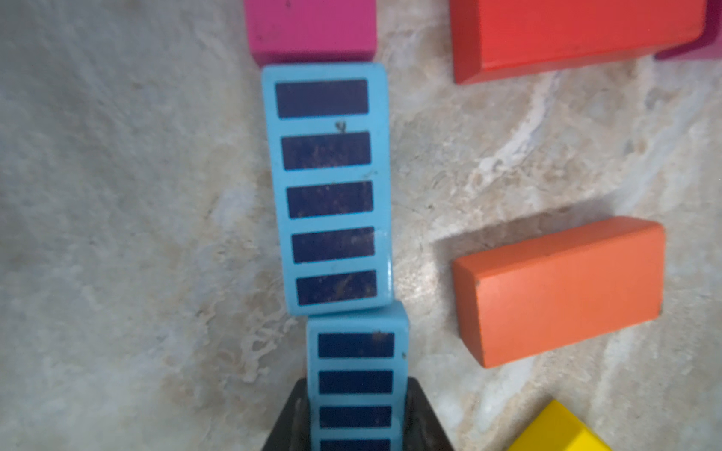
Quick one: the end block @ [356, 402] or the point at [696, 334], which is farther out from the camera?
The point at [696, 334]
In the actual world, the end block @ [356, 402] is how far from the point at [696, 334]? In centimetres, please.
Approximately 14.0 cm
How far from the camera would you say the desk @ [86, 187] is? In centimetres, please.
Approximately 7.7 cm
